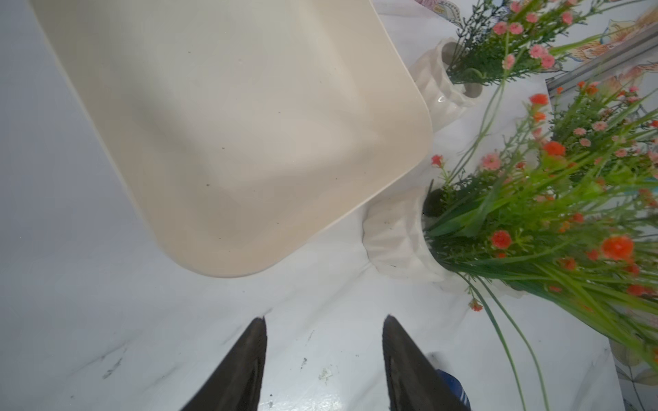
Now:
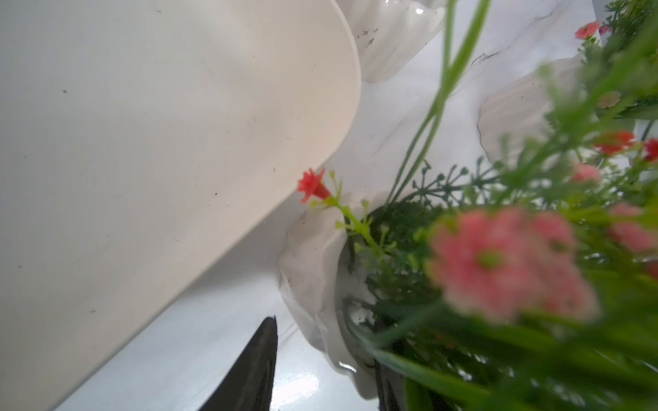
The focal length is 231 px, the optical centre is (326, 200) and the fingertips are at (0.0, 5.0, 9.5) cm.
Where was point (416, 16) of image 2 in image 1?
[453, 108]
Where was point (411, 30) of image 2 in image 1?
[447, 115]
